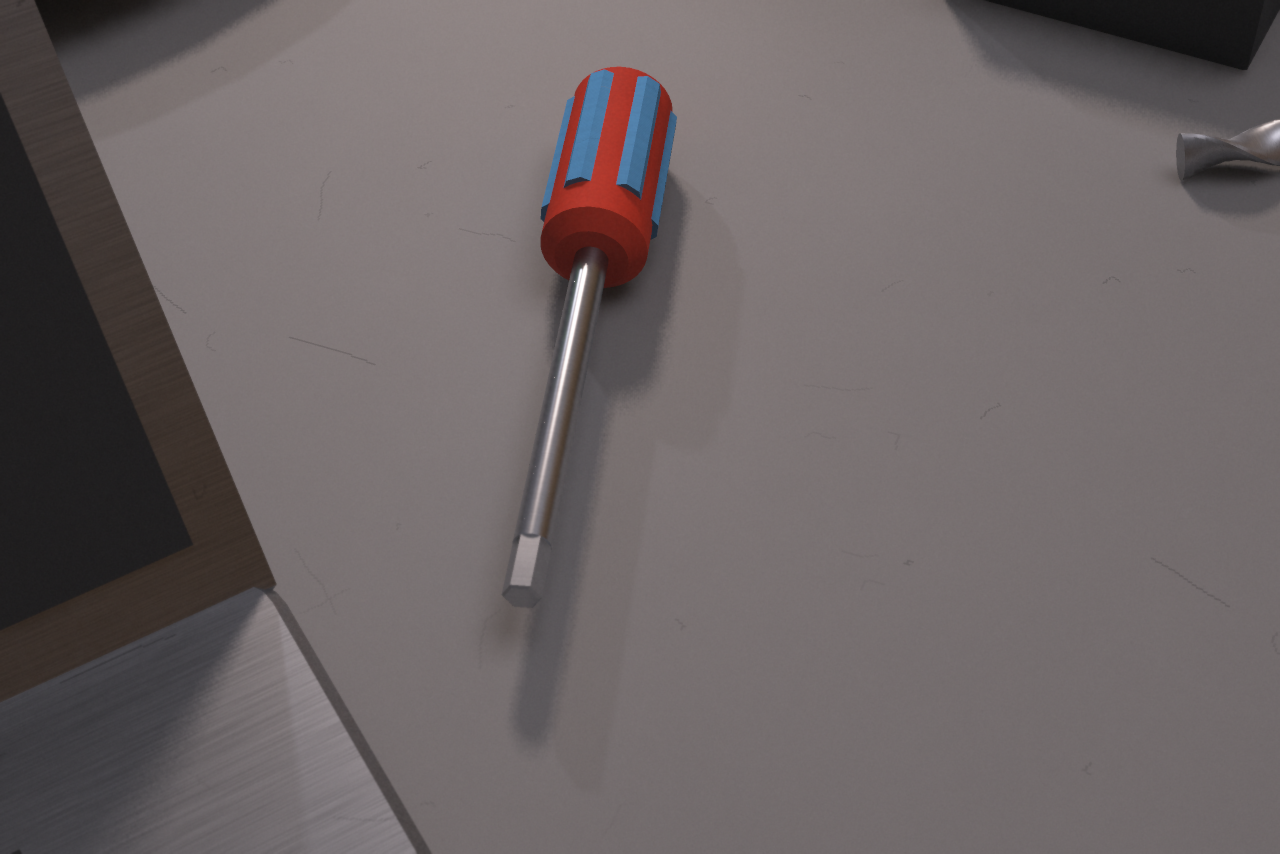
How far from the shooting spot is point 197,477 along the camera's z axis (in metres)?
0.27

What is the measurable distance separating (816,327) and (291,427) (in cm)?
9.3

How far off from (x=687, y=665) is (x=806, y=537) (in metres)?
0.03

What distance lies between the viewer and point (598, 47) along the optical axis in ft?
1.26

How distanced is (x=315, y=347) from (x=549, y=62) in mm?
91

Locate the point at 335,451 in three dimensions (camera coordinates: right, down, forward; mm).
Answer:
(-51, 4, 311)

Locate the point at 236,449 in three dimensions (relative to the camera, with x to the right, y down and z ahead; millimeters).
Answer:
(-68, 4, 312)

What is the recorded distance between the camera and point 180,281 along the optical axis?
1.118 ft

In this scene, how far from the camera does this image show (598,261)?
32.1 cm

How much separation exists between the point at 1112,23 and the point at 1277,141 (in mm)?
49

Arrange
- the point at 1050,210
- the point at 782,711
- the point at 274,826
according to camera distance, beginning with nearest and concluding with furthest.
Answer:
the point at 274,826 < the point at 782,711 < the point at 1050,210

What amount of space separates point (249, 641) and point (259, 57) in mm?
162

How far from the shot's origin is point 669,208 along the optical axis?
0.35 metres

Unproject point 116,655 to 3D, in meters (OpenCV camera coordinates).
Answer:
(-0.076, 0.033, 0.269)

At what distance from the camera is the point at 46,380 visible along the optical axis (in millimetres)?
260

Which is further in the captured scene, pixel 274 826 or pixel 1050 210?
pixel 1050 210

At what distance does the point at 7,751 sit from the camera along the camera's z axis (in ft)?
0.85

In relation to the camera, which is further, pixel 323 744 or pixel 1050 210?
pixel 1050 210

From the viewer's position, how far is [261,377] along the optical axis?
1.060 feet

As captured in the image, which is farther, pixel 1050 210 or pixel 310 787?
pixel 1050 210

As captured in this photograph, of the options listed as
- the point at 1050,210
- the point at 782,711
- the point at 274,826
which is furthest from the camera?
the point at 1050,210

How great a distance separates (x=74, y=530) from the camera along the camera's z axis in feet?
0.87
